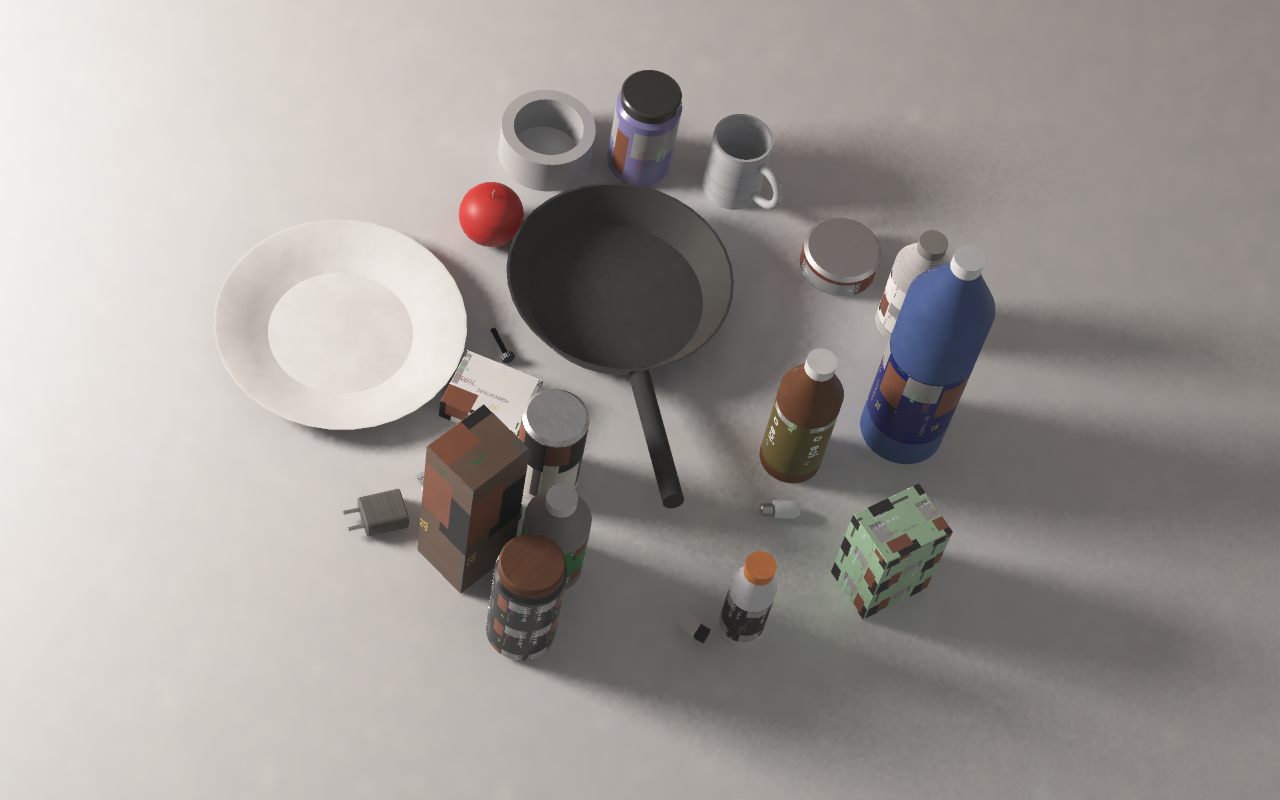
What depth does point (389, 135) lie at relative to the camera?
107.63 inches

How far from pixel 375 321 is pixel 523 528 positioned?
0.325 m

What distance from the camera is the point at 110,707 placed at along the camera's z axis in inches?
92.27

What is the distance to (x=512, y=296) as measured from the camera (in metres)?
2.587

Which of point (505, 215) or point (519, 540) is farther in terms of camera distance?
point (505, 215)

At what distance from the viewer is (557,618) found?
238.3 centimetres

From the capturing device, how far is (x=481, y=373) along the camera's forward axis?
8.371 ft

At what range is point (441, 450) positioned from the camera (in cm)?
229.7

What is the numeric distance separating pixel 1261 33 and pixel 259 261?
1.226 metres

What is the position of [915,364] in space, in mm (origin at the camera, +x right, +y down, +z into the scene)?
(269, -35, 2442)

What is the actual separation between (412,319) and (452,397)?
4.70 inches

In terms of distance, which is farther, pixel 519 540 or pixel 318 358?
pixel 318 358

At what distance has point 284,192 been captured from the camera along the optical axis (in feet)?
8.783

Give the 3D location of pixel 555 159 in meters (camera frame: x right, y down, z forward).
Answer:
(-0.091, -0.258, 2.683)

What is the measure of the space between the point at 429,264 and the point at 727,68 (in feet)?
1.483

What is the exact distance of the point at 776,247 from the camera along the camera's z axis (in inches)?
106.94
